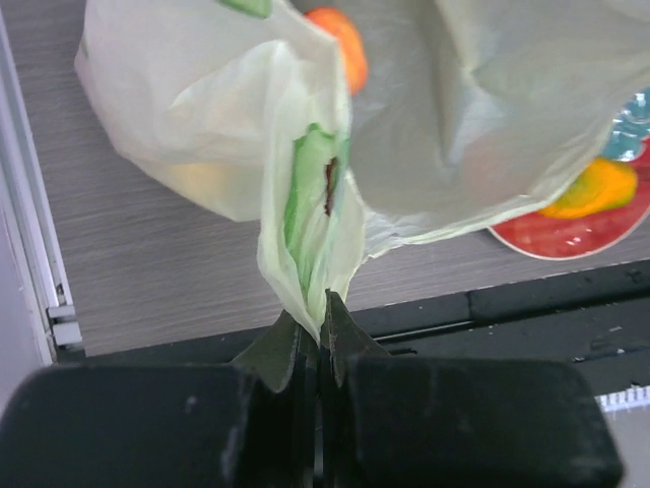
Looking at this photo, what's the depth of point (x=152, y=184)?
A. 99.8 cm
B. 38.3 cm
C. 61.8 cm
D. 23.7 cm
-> B.
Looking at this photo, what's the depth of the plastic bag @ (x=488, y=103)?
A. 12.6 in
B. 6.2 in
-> A.
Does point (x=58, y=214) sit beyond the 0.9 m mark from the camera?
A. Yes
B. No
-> B.
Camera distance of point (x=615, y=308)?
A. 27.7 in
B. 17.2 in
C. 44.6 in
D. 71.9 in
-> B.
